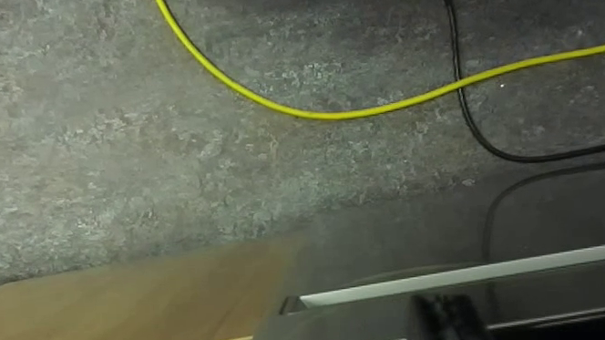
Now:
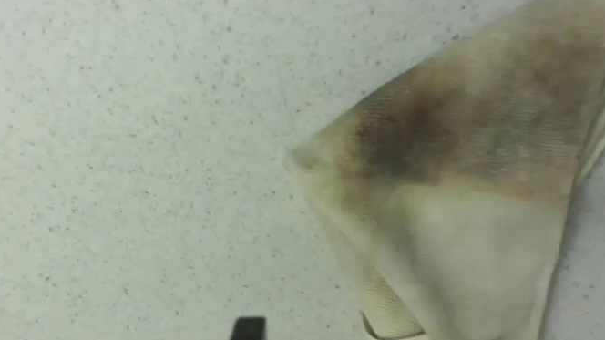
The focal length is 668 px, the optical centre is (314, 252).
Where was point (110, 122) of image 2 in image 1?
out of view
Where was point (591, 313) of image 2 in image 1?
out of view
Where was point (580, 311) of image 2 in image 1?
out of view
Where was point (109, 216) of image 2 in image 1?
out of view
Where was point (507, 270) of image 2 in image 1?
out of view
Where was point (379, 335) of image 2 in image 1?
out of view
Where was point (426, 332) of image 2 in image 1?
out of view
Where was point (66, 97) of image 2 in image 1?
out of view
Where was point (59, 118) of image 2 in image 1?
out of view
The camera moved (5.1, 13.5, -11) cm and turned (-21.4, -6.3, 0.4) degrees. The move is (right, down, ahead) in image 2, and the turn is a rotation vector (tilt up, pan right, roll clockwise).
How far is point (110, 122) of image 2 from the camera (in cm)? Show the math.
Same point in image 1: out of view, so can't triangulate
Depth: about 35.0 cm
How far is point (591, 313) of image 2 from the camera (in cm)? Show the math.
Same point in image 1: out of view, so can't triangulate
Depth: about 36.6 cm
